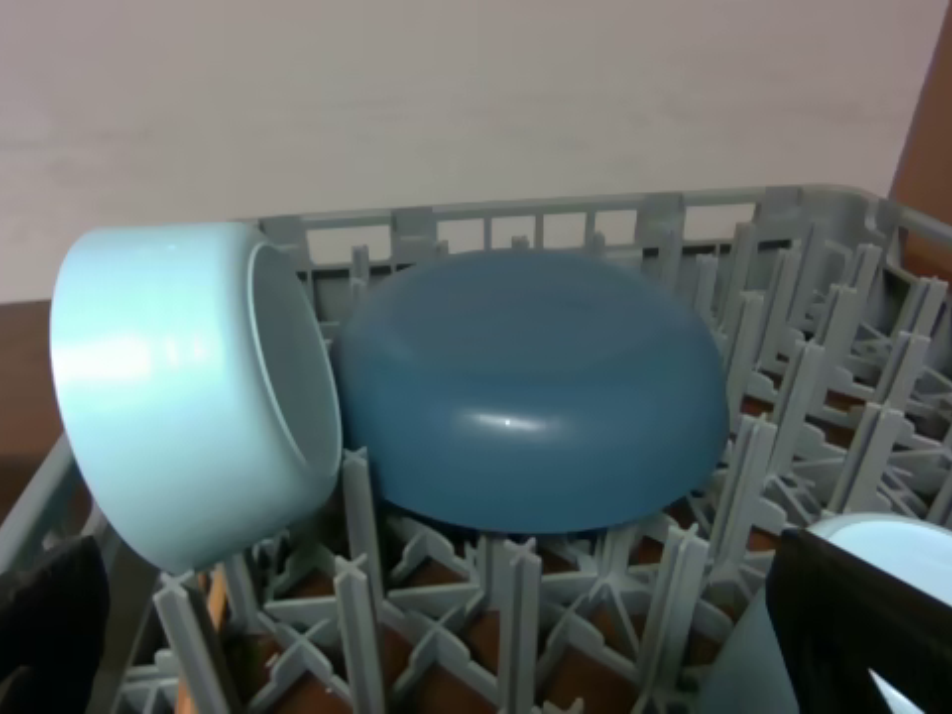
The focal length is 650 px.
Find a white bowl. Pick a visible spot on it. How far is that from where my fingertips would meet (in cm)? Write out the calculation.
Where the fingertips would meet: pixel (440, 590), depth ≈ 9.5 cm
White bowl: pixel (191, 363), depth ≈ 16.5 cm
Forward = object depth - fingertip depth = 16.5 - 9.5 = 7.0 cm
Right of the fingertips ≈ -6.4 cm
Down from the fingertips ≈ -3.2 cm
Total distance = sqrt(forward^2 + right^2 + down^2) = sqrt(7.0^2 + (-6.4)^2 + (-3.2)^2) = 10.0 cm
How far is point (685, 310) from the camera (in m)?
0.305
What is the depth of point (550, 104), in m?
0.566
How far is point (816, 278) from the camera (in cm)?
48.7
